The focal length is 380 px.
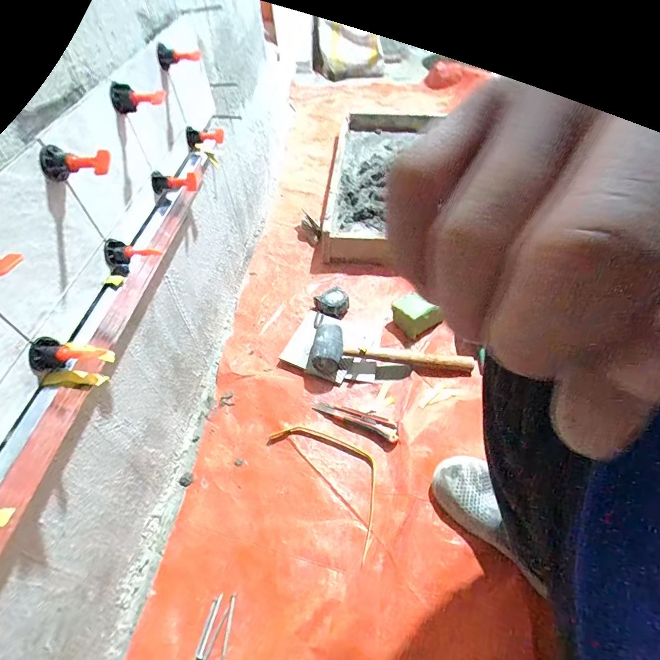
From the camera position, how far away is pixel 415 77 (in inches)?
64.19

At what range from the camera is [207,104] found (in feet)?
2.362

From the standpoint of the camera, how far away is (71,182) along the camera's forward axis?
39.0cm

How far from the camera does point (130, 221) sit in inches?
19.06

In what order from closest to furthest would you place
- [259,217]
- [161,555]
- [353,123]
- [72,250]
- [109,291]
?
[72,250] < [109,291] < [161,555] < [259,217] < [353,123]

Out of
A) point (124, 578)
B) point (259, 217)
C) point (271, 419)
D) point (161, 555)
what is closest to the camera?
point (124, 578)

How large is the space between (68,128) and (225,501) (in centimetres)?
56.2

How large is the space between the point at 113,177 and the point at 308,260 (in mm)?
592

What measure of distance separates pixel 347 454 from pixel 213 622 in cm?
31.2

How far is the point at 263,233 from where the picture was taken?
3.554 feet

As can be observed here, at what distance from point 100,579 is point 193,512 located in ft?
0.513

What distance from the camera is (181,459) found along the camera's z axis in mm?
688

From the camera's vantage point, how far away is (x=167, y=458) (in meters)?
0.653

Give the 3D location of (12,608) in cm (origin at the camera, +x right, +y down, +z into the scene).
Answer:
(-31.0, 27.1, 36.9)

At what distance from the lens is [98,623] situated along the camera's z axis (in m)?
0.493

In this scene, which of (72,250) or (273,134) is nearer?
(72,250)

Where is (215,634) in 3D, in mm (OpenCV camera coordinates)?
(-161, 430, 533)

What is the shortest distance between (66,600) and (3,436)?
0.842 ft

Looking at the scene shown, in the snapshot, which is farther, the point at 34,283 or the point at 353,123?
the point at 353,123

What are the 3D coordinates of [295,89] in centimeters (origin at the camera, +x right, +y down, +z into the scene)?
(-15.6, -110.2, 173.5)

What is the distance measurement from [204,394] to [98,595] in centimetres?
36.1

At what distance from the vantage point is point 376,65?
171.3 centimetres

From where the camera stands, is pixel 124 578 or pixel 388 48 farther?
pixel 388 48
